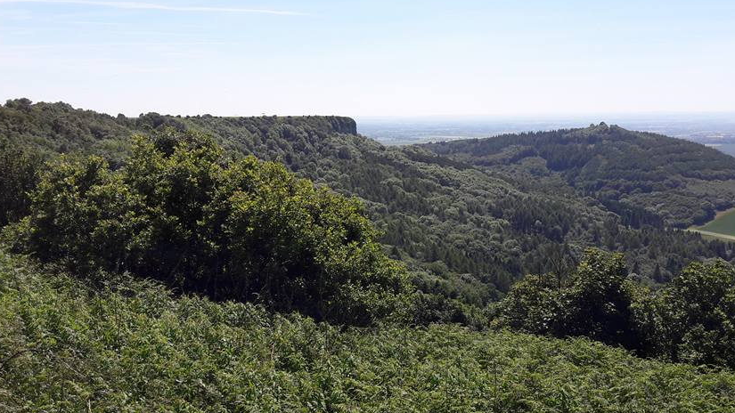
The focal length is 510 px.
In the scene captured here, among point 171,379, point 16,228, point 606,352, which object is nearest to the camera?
point 171,379

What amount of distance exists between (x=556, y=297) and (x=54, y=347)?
2358 centimetres

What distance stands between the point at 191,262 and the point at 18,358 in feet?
40.9

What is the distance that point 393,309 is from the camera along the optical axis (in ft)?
74.4

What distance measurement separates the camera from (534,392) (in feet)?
39.2

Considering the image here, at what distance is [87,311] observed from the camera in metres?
13.9

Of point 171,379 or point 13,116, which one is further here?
point 13,116

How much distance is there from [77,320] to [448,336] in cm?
1230

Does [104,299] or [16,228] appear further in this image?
[16,228]

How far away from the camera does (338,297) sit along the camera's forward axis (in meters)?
21.5

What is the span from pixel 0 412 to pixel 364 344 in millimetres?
10522

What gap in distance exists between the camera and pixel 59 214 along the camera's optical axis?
820 inches

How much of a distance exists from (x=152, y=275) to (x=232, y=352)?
10.0 meters

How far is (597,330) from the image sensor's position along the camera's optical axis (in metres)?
26.0

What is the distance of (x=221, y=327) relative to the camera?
15021 millimetres

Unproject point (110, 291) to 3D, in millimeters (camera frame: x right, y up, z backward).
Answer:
(-8491, -2820, -17286)

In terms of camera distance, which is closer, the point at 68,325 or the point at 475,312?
the point at 68,325

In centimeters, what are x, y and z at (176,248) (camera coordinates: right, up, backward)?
(-796, -177, -2169)

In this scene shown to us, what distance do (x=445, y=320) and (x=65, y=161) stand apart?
3483 cm

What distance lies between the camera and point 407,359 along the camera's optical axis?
1555 cm

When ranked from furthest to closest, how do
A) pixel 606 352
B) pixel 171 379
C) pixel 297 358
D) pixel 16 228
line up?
pixel 16 228 → pixel 606 352 → pixel 297 358 → pixel 171 379

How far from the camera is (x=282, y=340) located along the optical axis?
578 inches

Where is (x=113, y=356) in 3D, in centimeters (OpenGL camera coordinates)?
(-532, -315, -1097)
